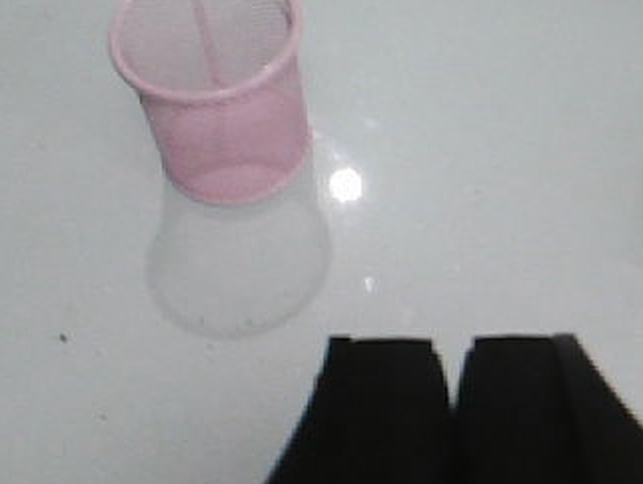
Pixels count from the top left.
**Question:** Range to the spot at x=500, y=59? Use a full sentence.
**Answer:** Measured from the camera, the spot at x=500, y=59 is 56.5 cm away.

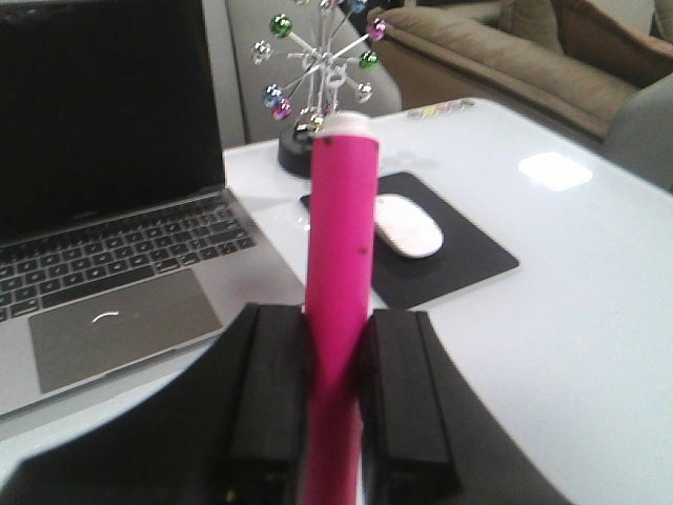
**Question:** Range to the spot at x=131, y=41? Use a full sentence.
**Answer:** Measured from the camera, the spot at x=131, y=41 is 49.0 cm away.

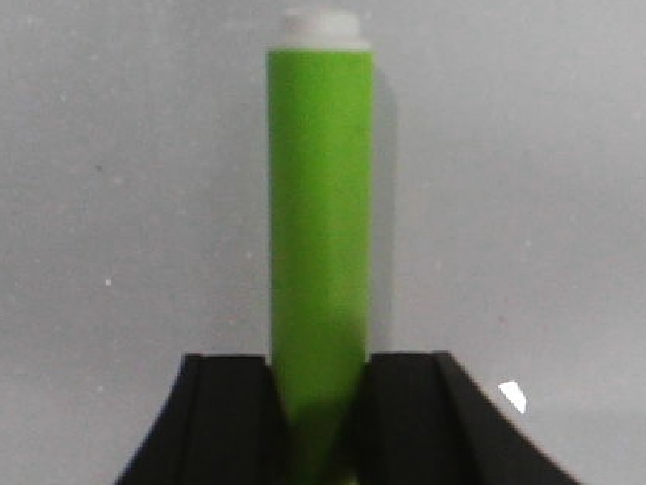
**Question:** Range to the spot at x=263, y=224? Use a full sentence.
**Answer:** Measured from the camera, the spot at x=263, y=224 is 12.4 cm away.

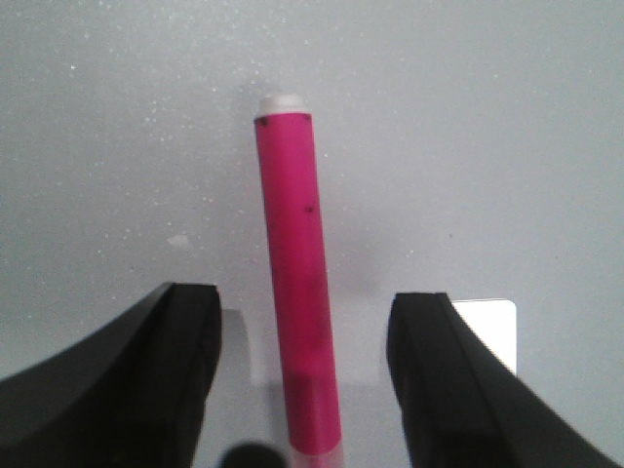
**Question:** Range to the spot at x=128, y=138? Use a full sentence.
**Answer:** Measured from the camera, the spot at x=128, y=138 is 13.5 cm away.

